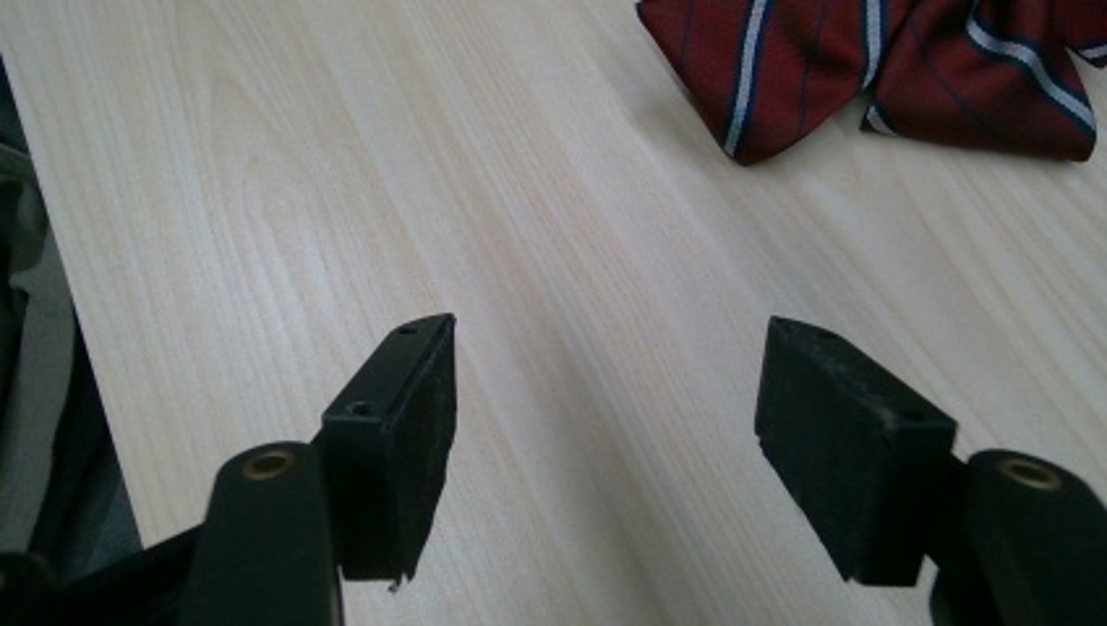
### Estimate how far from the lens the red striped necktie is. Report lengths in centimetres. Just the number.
16.8

